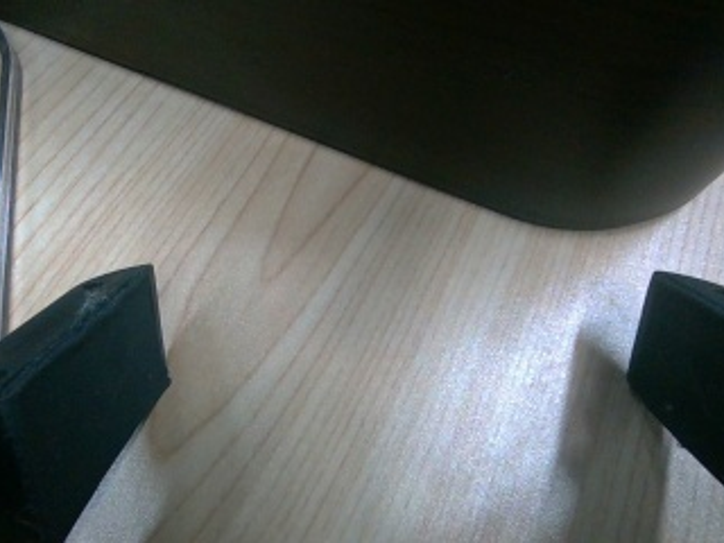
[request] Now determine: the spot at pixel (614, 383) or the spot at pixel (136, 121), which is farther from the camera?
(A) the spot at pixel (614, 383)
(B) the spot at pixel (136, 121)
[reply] B
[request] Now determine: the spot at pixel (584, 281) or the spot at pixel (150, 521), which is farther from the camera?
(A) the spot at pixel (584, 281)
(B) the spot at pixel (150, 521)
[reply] A
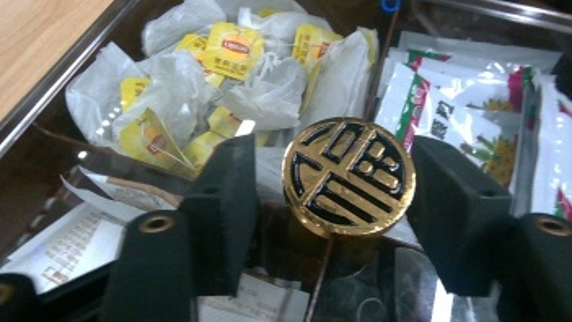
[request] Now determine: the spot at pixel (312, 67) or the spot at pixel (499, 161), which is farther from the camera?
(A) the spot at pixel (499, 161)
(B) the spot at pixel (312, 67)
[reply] B
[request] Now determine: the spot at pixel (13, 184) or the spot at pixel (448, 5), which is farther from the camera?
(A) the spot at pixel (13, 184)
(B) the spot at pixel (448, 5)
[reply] B
